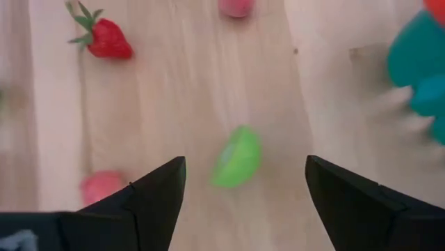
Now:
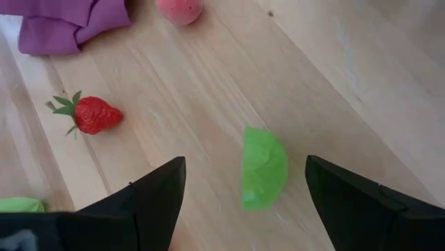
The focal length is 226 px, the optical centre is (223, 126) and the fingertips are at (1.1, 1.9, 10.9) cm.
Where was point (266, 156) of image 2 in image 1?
[251, 153]
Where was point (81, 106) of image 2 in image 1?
[101, 26]
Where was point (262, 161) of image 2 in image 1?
[247, 155]
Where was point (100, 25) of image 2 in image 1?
out of view
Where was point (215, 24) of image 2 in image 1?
[252, 29]
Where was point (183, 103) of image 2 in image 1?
[195, 77]
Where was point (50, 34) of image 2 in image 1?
out of view
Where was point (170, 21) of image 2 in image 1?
[218, 4]
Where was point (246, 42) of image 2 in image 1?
[268, 59]
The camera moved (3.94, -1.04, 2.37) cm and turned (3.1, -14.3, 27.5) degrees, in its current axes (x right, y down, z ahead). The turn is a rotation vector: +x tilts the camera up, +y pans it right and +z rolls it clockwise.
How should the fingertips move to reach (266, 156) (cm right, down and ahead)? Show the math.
In image 1: (251, 153)
Lens distortion: small
Corrected for the turn = (251, 153) rotated by (-3.1, 14.3, -27.5) degrees = (323, 136)
Parallax in x = 323 - 266 = 57 px
Pixels from centre = 323 - 223 = 100 px
Depth = (focal length * move right - pixels from centre * move ahead) / parallax = (226 * 3.94 - 100 * 2.37) / 57 = (890.44 - 237) / 57 = 653.44 / 57 = 11.5 cm
Right of the camera = (x - centre x) * depth / focal length = (266 - 223) * 11.5 / 226 = 2.2 cm
Down from the camera = (y - centre y) * depth / focal length = (156 - 126) * 11.5 / 226 = 1.5 cm
Offset = (right, down, depth) - fingertips = (2.2, 1.5, 11.5) - (1.1, 1.9, 10.9) = (1.1, -0.4, 0.6) cm
Would closing now pinch that exact spot? maybe
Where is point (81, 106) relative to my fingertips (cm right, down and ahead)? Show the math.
In image 1: (101, 26)
Lens distortion: small
Corrected for the turn = (101, 26) rotated by (-3.1, 14.3, -27.5) degrees = (141, 96)
Parallax in x = 141 - 81 = 60 px
Pixels from centre = 141 - 223 = -82 px
Depth = (focal length * move right - pixels from centre * move ahead) / parallax = (226 * 3.94 - (-82) * 2.37) / 60 = (890.44 - (-194.34)) / 60 = 1084.78 / 60 = 18.1 cm
Right of the camera: about -11.6 cm
Down from the camera: about -1.6 cm
Offset = (right, down, depth) - fingertips = (-11.6, -1.6, 18.1) - (1.1, 1.9, 10.9) = (-12.7, -3.5, 7.2) cm
Would closing now pinch that exact spot? no
